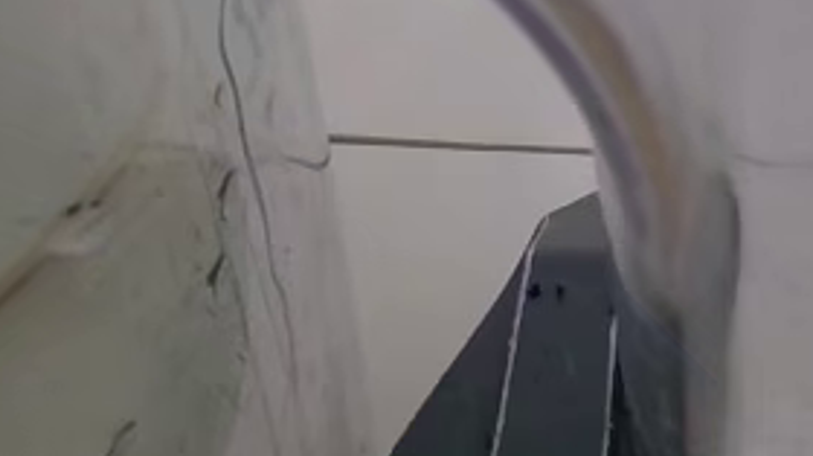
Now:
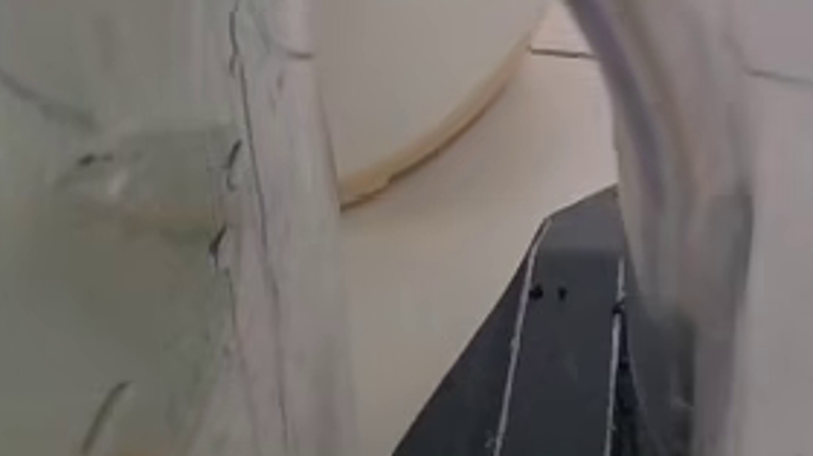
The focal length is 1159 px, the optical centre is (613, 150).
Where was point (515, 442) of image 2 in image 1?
on the gripper
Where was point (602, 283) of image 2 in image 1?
on the gripper
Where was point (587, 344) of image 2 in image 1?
on the gripper
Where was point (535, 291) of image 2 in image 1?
on the gripper
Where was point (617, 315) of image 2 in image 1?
on the gripper
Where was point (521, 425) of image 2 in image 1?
on the gripper
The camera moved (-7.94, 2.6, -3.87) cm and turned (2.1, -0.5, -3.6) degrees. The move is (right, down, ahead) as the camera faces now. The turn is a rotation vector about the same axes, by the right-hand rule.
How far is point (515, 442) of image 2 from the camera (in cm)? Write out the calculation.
In image 1: it moves with the camera, so can't triangulate
Depth by eye ≈ 6.2 cm
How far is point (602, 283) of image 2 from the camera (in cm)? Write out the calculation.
In image 1: it moves with the camera, so can't triangulate
Depth by eye ≈ 7.1 cm
